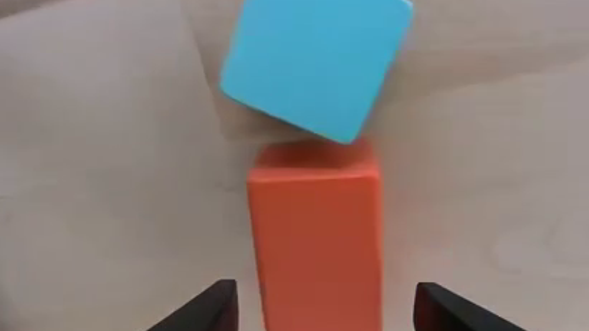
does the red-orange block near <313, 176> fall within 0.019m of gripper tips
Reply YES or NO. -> NO
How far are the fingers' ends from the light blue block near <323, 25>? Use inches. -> 2.4in away.
